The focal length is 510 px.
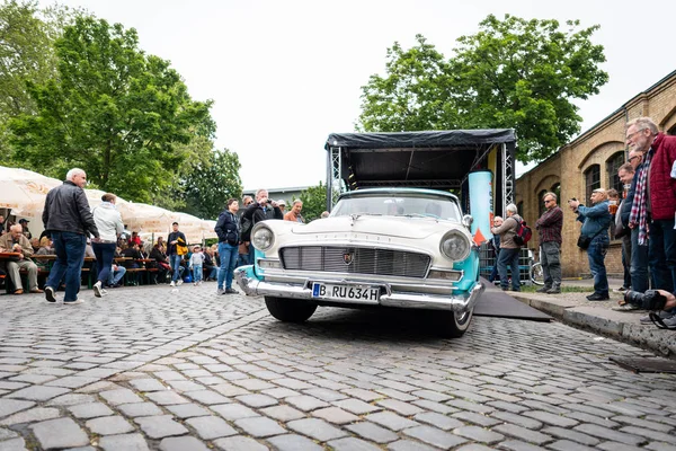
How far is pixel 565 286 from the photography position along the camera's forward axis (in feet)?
36.8

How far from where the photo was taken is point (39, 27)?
25406 mm

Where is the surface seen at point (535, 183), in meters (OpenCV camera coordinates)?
(9.13, -1.95, 23.36)

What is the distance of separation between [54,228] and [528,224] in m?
22.3

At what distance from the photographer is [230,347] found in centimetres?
393

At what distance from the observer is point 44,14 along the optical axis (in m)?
27.7

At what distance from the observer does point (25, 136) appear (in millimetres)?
20297

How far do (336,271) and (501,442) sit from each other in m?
2.52

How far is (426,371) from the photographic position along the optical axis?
3453 mm

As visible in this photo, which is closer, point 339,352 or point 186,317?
point 339,352

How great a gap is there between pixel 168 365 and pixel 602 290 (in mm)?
6905

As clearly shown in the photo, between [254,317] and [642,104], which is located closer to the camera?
[254,317]

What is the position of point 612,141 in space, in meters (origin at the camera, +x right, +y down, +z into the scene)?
(8.88, -2.72, 16.38)

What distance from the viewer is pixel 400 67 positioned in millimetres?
26312

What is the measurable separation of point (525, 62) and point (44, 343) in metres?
24.5

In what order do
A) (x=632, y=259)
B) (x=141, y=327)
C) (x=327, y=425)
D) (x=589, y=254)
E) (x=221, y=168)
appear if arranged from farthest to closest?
(x=221, y=168) > (x=589, y=254) > (x=632, y=259) > (x=141, y=327) > (x=327, y=425)

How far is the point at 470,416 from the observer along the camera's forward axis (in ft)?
8.27

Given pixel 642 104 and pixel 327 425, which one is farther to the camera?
pixel 642 104

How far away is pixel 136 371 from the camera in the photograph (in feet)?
9.93

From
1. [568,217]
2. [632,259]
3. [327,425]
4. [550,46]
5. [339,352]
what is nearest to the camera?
[327,425]

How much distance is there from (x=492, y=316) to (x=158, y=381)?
4853 mm

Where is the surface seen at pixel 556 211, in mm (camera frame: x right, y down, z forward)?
(3949, -255, 9164)

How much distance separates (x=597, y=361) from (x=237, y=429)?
3.28 meters
